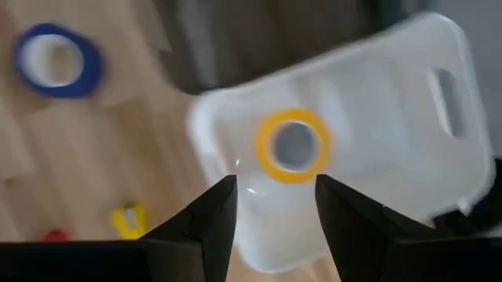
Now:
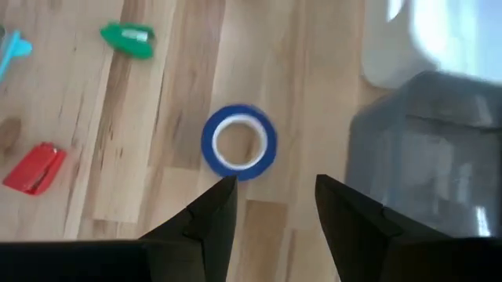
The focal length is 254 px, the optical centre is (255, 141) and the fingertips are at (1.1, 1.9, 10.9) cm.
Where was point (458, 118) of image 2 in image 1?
out of view
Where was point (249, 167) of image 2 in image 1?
[74, 81]
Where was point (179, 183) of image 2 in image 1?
[43, 125]
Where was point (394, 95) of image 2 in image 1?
out of view
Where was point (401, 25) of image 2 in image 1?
out of view
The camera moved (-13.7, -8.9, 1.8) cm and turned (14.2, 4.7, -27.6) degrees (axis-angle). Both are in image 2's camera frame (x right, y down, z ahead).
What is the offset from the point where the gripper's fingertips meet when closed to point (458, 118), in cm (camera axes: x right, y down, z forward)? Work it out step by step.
Same point in image 1: out of view, so can't triangulate
Depth by eye: about 25.6 cm
Right of the camera: about 20.7 cm
Down from the camera: about -2.4 cm
Offset = (right, down, depth) - fingertips = (20.7, -2.4, 25.6) - (1.1, 1.9, 10.9) = (19.6, -4.3, 14.7) cm
Would the fingertips close on that exact spot? no
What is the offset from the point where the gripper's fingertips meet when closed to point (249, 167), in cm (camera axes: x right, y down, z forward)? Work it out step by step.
Same point in image 1: (74, 81)
Lens distortion: small
With the camera's turn undone = (74, 81) rotated by (-14.2, -4.7, 27.6) degrees = (89, 61)
Parallax in x = 89 - 249 = -160 px
Pixels from centre = 89 - 255 = -166 px
Depth = (focal length * move right - pixels from centre * move ahead) / parallax = (254 * (-13.7) - (-166) * 1.8) / (-160) = (-3479.8 - (-298.8)) / (-160) = -3181 / (-160) = 19.9 cm
Right of the camera = (x - centre x) * depth / focal length = (249 - 255) * 19.9 / 254 = -0.5 cm
Down from the camera = (y - centre y) * depth / focal length = (167 - 141) * 19.9 / 254 = 2.0 cm
Offset = (right, down, depth) - fingertips = (-0.5, 2.0, 19.9) - (1.1, 1.9, 10.9) = (-1.6, 0.1, 9.0) cm
Would the fingertips close on that exact spot? no
